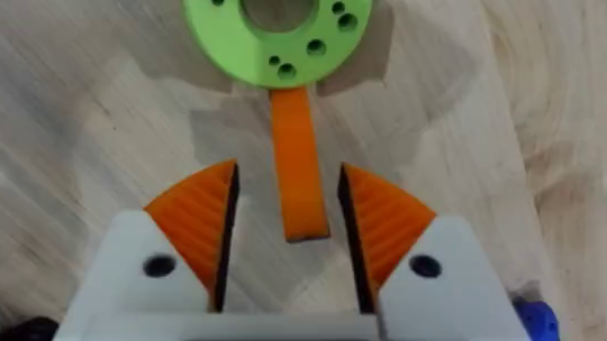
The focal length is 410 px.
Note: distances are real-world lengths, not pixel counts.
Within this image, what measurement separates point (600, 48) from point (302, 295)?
260mm

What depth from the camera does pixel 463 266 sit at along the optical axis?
0.148 metres

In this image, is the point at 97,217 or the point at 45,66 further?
the point at 97,217

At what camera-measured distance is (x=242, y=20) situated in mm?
193

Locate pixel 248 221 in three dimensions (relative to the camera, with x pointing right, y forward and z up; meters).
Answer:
(-0.039, 0.290, -0.036)

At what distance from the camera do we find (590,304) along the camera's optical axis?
36.8 centimetres

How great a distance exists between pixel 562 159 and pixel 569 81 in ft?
0.188

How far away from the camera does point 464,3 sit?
0.707 feet

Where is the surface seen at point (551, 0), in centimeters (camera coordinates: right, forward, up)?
(12.9, 21.8, 8.9)

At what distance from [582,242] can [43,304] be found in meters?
0.427

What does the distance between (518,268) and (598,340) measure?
14.8 centimetres

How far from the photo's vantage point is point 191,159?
25.8cm

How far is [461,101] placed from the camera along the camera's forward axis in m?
0.247

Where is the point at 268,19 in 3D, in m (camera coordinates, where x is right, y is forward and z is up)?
(-0.018, 0.210, 0.078)

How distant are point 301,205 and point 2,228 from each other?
9.23 inches

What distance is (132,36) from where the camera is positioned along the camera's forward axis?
21.2 cm

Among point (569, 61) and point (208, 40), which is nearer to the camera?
point (208, 40)

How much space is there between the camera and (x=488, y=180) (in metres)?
0.283

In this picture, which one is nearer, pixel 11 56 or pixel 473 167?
pixel 11 56

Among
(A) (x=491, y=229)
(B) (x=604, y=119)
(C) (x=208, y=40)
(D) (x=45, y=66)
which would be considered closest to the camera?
(C) (x=208, y=40)

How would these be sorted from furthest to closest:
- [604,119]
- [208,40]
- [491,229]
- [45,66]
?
[491,229]
[604,119]
[45,66]
[208,40]

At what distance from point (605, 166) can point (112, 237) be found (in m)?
0.304

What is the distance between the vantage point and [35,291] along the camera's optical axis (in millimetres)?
319
